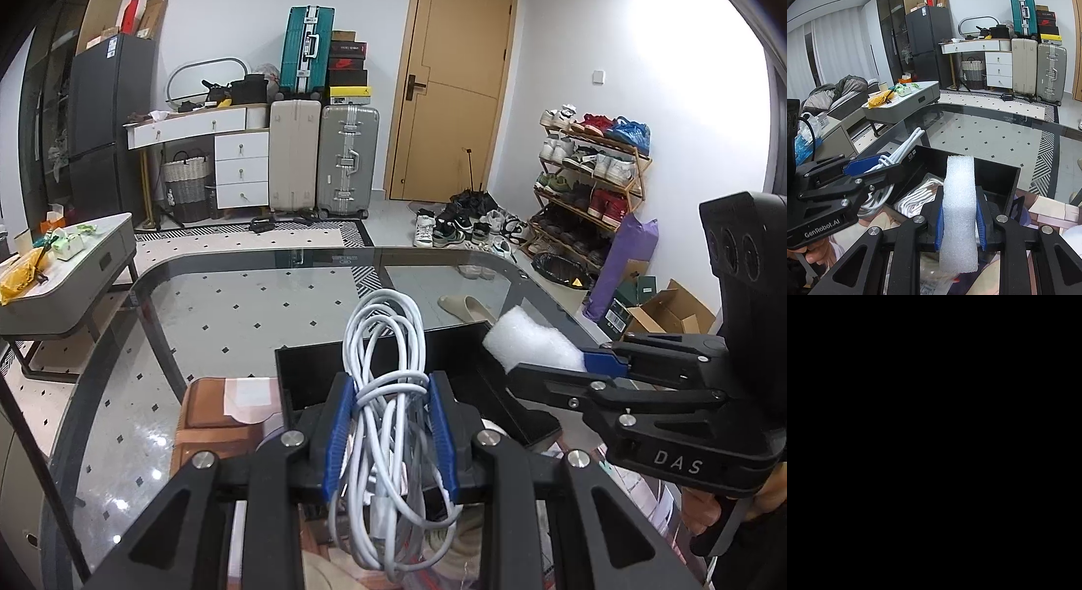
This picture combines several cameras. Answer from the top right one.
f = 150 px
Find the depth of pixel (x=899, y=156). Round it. 15 cm
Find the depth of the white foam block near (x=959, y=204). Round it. 10 cm
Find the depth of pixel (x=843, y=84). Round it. 162 cm
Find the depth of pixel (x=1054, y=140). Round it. 33 cm
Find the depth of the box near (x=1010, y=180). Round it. 19 cm
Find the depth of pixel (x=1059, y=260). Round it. 4 cm
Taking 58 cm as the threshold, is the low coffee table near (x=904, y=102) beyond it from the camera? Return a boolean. true
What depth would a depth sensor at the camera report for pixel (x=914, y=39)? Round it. 195 cm
